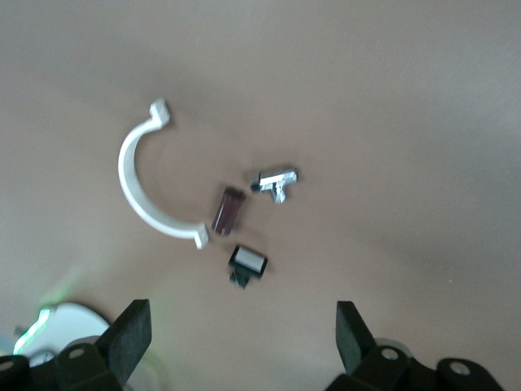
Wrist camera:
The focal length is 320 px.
Relative to my fingertips, how far to the side is the white curved clip, in meters? 0.104 to the left
